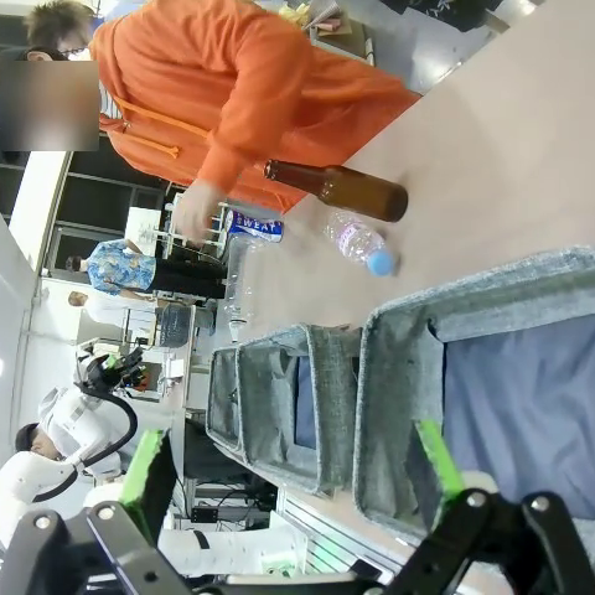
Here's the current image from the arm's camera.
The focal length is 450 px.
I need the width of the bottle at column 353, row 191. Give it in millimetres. 52 millimetres
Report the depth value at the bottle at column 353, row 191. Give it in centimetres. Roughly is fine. 54 centimetres
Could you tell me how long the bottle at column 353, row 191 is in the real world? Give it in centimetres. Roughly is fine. 19 centimetres
